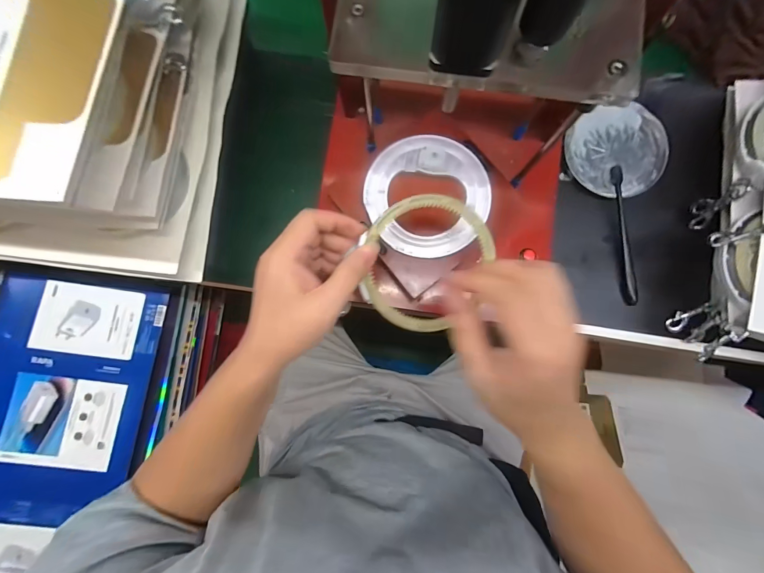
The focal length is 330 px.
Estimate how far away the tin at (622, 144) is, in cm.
43.7
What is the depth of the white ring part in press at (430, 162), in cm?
35.8
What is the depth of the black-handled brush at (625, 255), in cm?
42.5
